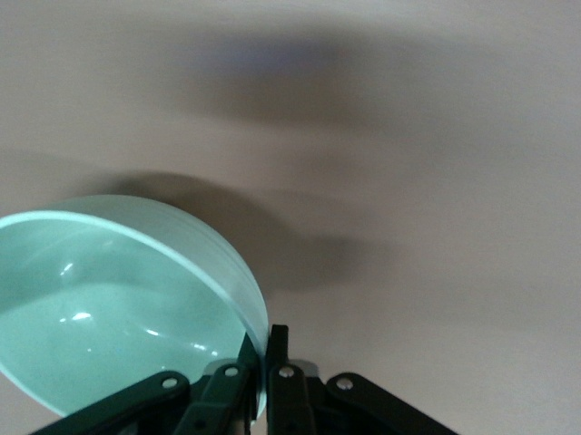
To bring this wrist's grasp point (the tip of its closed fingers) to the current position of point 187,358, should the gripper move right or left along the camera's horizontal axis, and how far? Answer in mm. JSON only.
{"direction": "left", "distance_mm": 45}

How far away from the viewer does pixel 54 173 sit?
0.573 feet

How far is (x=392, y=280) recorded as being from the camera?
196 mm

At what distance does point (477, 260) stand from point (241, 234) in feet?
0.418

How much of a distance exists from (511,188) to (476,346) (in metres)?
0.107

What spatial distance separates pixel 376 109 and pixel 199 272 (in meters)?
0.101

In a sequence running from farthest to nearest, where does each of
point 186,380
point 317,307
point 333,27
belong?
point 317,307
point 333,27
point 186,380

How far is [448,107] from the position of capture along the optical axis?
0.151m

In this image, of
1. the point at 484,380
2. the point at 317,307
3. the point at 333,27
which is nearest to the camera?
the point at 333,27

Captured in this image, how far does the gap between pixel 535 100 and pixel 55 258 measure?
22.3 centimetres

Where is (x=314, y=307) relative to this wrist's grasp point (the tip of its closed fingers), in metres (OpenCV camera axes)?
(0.024, -0.007, 0.044)

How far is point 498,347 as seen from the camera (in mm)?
216

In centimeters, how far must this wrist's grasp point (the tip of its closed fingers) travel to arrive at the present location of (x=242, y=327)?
2.2

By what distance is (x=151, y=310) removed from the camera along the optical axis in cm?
18.1

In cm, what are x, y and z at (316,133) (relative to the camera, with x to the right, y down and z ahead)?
(1.1, -3.9, 15.9)

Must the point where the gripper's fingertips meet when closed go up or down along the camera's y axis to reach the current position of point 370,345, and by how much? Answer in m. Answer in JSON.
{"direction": "down", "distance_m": 0.020}

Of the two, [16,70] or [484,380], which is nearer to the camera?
[16,70]

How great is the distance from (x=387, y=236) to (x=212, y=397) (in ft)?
0.381

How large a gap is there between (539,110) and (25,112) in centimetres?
23.0

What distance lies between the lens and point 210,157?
6.57 inches

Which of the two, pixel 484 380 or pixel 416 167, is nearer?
pixel 416 167

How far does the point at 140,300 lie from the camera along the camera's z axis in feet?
0.587

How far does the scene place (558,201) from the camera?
0.556 ft

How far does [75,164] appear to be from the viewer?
0.563 feet

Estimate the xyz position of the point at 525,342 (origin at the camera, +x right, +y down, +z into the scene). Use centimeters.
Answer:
(14.3, 7.6, 21.3)

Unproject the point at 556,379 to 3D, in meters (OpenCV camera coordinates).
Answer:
(0.172, 0.105, 0.227)

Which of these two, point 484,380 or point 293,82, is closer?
point 293,82
